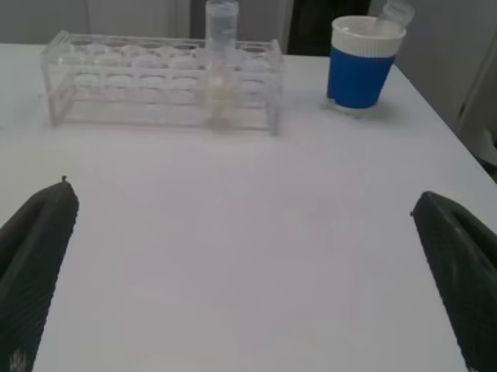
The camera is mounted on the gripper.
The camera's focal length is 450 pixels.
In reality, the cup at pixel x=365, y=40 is 0.064 metres wide.
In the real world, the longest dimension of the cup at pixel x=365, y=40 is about 0.105 metres.
